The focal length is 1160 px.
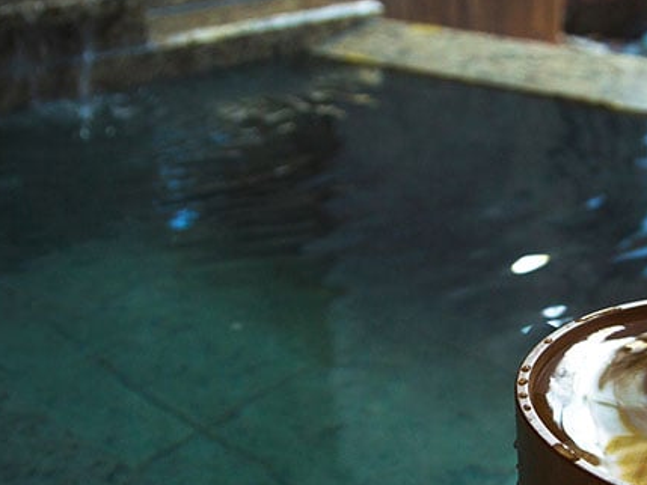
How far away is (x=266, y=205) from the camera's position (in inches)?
125

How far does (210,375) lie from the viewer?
2.31m

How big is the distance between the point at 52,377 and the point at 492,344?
88 centimetres

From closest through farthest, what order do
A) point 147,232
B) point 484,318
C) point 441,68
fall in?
point 484,318 → point 147,232 → point 441,68

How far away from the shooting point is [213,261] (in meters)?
2.84

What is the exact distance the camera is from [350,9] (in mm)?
4998

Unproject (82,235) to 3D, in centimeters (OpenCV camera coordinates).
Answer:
(-61, -1, 303)

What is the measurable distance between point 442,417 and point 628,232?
3.34ft

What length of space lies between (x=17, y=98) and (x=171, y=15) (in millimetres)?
1041

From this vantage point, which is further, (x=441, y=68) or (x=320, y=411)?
(x=441, y=68)

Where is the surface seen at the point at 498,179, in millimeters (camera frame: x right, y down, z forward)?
(502, -179, 3317)

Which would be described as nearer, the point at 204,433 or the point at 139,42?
the point at 204,433

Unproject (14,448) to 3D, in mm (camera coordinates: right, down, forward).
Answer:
(-528, 355, 2039)

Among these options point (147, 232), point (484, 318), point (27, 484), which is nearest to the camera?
point (27, 484)

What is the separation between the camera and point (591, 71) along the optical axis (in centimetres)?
411

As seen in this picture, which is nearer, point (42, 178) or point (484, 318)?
point (484, 318)

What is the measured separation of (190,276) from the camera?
276cm

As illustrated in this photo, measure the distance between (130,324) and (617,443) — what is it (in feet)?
5.73

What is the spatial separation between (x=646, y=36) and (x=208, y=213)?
677 cm

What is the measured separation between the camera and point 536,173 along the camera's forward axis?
3.33 meters

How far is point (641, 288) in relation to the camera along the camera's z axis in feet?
8.51

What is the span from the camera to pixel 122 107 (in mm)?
4117

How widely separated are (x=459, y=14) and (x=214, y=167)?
3385 mm
